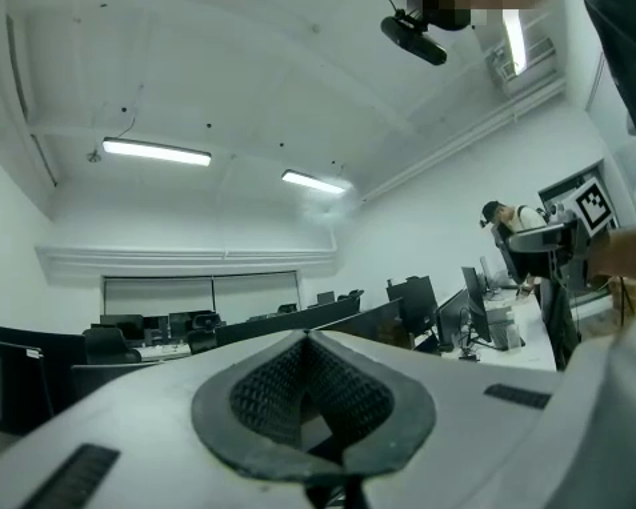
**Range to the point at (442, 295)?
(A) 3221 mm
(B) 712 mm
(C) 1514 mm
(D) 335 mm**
(A) 3221 mm

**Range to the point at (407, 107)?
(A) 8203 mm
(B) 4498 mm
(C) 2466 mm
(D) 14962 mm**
(C) 2466 mm

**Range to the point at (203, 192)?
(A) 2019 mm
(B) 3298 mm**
(B) 3298 mm

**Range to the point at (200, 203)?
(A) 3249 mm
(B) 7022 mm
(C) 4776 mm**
(A) 3249 mm

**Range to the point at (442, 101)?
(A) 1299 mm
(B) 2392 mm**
(B) 2392 mm

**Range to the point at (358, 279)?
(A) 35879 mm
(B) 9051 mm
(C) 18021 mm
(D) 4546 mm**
(D) 4546 mm

